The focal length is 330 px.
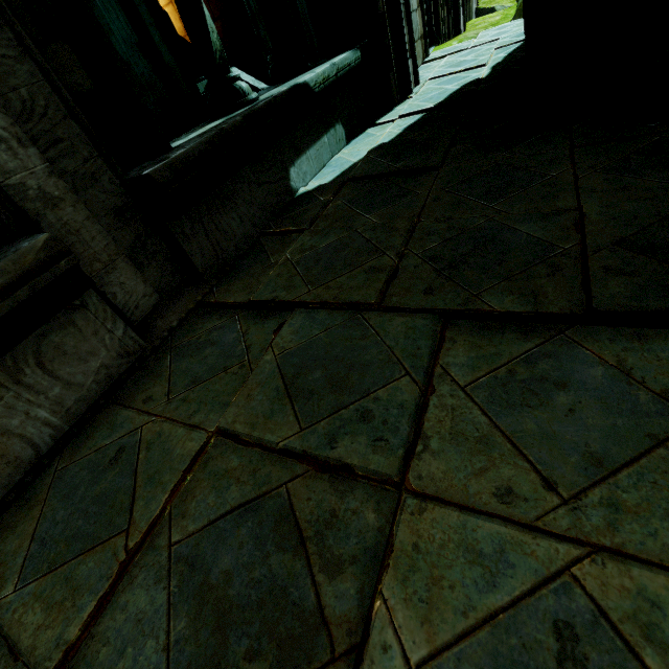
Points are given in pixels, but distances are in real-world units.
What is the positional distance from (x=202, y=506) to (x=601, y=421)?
1.32 metres

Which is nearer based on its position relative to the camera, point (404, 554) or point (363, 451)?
point (404, 554)

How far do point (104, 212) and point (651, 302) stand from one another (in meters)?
2.42

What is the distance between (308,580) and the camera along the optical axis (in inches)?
36.6

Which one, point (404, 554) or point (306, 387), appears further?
point (306, 387)

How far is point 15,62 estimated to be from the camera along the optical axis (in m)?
1.41

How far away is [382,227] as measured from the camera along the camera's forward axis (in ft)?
6.77

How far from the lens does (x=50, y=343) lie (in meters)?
1.50

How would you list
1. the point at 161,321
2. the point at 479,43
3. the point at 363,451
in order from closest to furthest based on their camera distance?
the point at 363,451, the point at 161,321, the point at 479,43

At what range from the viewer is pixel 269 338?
1.74 meters

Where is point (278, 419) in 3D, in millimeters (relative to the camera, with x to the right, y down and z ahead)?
(-218, 332, 1304)

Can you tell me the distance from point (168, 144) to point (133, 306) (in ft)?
3.32

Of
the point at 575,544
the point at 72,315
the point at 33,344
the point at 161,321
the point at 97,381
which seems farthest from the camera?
the point at 161,321

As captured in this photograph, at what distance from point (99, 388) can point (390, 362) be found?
146cm

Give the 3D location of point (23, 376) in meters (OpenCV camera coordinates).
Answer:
(-1.33, 0.18, 1.43)

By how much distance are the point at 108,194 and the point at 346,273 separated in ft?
4.34

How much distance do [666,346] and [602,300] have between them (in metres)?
0.23

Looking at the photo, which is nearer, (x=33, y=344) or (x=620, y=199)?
(x=33, y=344)

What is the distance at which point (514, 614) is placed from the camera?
2.41ft

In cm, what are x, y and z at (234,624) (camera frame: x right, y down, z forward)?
(-27, 79, 91)

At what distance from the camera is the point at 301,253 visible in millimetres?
2145

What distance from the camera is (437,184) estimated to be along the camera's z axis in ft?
7.66

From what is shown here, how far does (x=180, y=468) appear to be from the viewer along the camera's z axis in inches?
50.9
